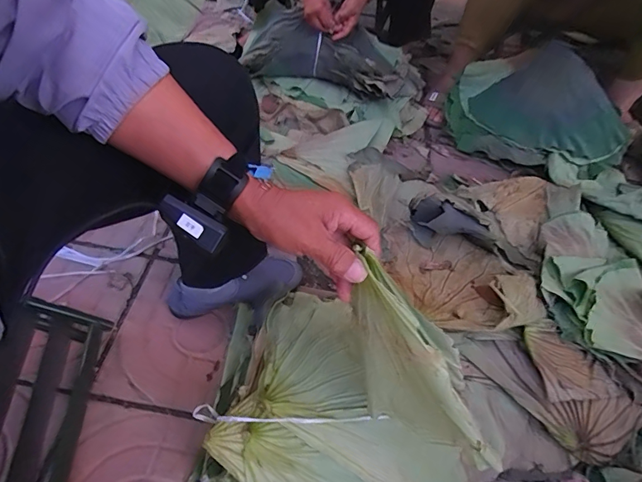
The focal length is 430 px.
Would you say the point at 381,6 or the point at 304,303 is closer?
the point at 304,303

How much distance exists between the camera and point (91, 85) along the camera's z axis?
1.184 feet

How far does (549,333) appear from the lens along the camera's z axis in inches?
32.47

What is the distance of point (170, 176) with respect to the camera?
16.23 inches

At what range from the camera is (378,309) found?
43.4cm

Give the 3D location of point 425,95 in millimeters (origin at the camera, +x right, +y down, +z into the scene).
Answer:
(353, -491, 1470)

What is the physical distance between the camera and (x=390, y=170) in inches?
48.08

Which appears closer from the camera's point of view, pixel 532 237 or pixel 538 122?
pixel 532 237

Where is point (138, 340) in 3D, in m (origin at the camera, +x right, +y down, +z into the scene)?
(-0.346, 0.189, 0.802)

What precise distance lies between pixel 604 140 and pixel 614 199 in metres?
0.333

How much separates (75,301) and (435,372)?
0.717 meters

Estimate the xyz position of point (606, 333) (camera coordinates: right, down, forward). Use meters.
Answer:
(0.547, 0.177, 0.837)

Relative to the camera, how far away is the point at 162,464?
68.3 cm

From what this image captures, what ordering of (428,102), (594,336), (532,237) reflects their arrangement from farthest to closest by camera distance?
1. (428,102)
2. (532,237)
3. (594,336)

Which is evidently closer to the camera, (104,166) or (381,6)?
(104,166)

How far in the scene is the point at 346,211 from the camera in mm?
415

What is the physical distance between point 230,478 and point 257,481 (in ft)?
0.200

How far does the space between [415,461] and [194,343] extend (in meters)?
0.442

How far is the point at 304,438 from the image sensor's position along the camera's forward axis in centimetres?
59.4

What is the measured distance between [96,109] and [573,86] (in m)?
1.420

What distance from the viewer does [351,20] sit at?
1.302 m

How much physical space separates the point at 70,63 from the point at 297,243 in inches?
9.46

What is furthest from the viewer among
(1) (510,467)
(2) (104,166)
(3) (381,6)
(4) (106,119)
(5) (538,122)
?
(3) (381,6)
